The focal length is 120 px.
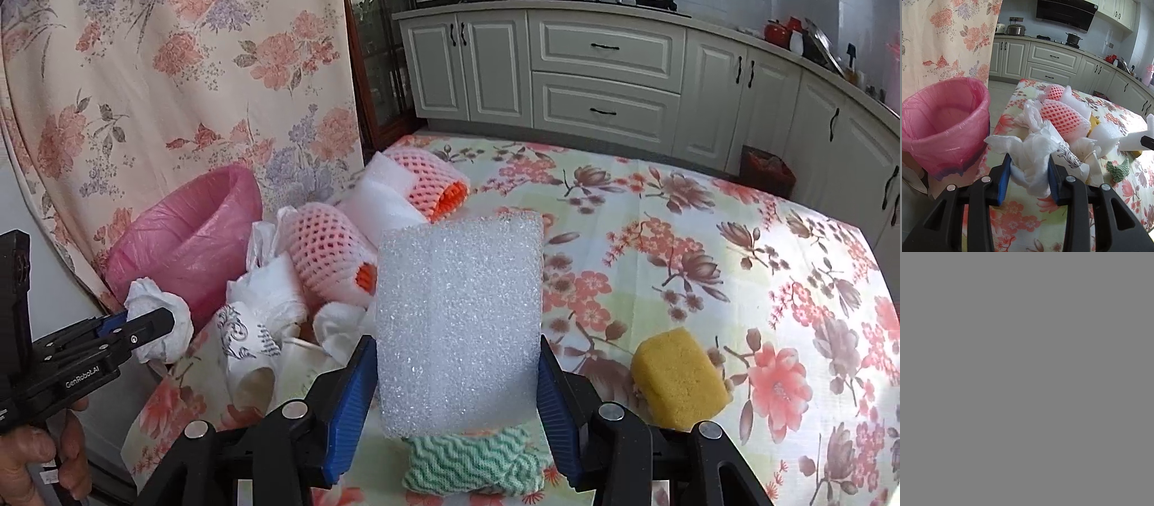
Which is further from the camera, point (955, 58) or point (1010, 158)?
point (955, 58)

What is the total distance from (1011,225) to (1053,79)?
1.78 metres

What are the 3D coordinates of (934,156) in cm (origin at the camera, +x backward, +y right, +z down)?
(-14.2, -14.8, 4.8)

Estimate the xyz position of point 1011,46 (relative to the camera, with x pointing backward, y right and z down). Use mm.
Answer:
(-1432, -244, -1146)

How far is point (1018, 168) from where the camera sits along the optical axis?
113mm

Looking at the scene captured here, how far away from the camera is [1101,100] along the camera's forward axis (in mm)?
500

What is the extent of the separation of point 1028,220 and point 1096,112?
0.41 m

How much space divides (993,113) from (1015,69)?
0.84 metres

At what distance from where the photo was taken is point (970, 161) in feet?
0.72

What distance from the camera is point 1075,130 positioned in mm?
225

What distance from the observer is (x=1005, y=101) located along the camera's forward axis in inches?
57.57

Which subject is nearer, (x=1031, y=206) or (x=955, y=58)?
(x=1031, y=206)

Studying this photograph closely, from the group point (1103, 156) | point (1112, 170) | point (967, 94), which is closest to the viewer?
point (1112, 170)

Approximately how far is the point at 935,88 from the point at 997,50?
1615 millimetres

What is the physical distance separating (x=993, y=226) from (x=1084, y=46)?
93.25 inches

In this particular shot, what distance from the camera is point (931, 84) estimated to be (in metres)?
0.27

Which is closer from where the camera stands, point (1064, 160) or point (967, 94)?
point (1064, 160)

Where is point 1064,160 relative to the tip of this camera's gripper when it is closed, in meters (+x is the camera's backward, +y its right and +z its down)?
(-0.025, 0.050, 0.011)

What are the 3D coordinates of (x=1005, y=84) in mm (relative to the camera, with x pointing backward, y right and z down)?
(-1816, -358, -659)

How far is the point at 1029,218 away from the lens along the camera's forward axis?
0.14 metres

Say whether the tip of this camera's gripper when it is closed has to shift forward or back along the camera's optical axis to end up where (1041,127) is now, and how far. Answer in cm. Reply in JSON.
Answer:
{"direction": "forward", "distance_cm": 7.7}

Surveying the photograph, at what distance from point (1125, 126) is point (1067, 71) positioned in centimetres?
139.6

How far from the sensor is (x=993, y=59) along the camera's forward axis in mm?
1596

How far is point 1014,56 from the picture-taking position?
1.53m

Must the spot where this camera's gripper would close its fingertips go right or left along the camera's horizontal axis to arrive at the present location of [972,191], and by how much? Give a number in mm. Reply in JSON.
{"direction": "left", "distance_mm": 35}

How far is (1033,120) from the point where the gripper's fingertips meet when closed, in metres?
0.10

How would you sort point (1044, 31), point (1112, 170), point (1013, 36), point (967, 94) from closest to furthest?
point (1112, 170) → point (967, 94) → point (1013, 36) → point (1044, 31)
